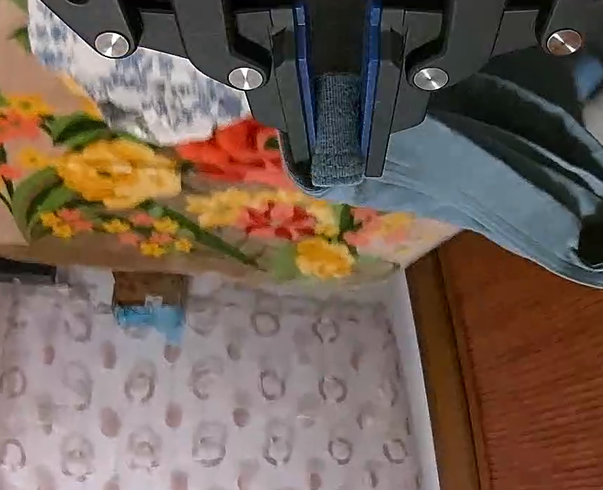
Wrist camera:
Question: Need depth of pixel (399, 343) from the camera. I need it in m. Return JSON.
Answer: {"estimate_m": 2.7}

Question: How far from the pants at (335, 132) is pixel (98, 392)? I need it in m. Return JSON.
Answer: {"estimate_m": 2.3}

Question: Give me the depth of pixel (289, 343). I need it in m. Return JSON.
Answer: {"estimate_m": 2.5}

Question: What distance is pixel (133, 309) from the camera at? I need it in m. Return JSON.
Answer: {"estimate_m": 2.1}

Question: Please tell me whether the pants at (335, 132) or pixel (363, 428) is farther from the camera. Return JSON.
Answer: {"estimate": "pixel (363, 428)"}

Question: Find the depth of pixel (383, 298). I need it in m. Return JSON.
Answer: {"estimate_m": 2.8}

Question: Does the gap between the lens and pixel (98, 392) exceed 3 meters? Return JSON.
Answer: {"estimate": false}

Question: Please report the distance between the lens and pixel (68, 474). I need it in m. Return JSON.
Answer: {"estimate_m": 1.8}

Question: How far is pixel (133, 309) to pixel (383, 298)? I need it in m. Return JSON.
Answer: {"estimate_m": 1.5}

